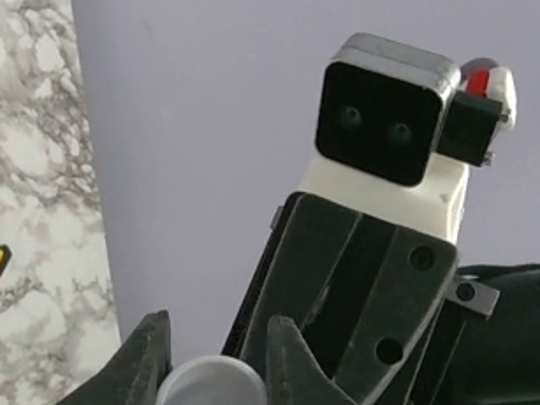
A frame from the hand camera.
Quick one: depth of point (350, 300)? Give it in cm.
Close to 21.9cm.
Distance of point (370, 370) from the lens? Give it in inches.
It's roughly 8.1in from the lens.
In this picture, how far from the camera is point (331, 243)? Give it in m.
Around 0.222m.
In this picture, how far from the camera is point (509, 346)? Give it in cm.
About 28.4cm from the camera.
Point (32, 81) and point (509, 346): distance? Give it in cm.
About 54.0cm, straight-line.
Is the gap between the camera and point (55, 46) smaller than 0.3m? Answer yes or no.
no
